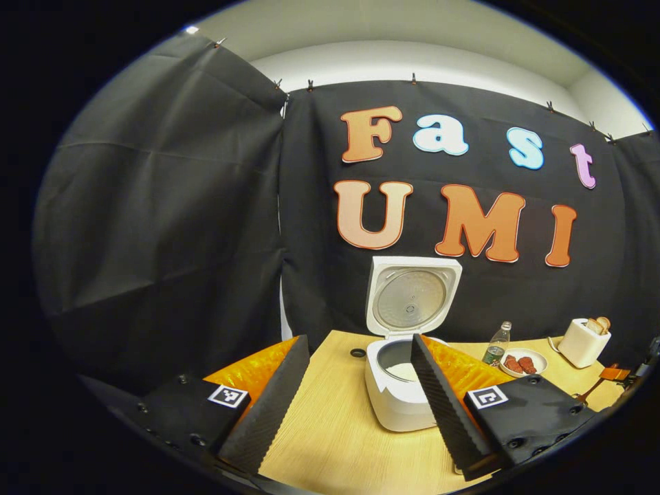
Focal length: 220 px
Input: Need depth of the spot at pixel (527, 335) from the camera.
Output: 24.1 inches
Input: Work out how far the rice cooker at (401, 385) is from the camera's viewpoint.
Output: 11.7 inches
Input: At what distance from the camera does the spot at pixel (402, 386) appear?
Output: 11.6 inches
